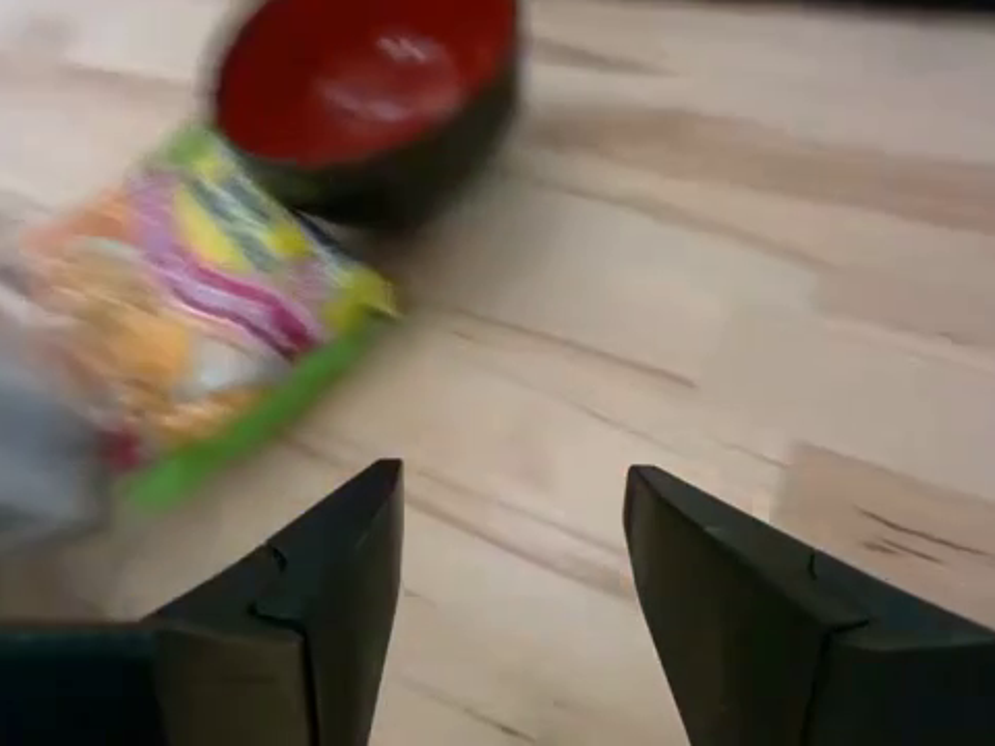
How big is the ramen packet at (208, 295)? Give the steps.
Actual span: about 9.4 cm
Opposite edges: (78, 382), (313, 226)
Span in pixels = sqrt((313 - 78)^2 + (382 - 226)^2) = 282 px
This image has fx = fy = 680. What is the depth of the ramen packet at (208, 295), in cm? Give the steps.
Depth = focal length * actual span / span in pixels = 680 * 9.4 / 282 = 22.7 cm
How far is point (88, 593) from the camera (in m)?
0.238
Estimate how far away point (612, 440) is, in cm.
21.7
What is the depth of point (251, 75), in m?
0.252
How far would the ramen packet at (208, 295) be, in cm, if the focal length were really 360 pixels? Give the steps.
Depth = focal length * actual span / span in pixels = 360 * 9.4 / 282 = 12.0 cm
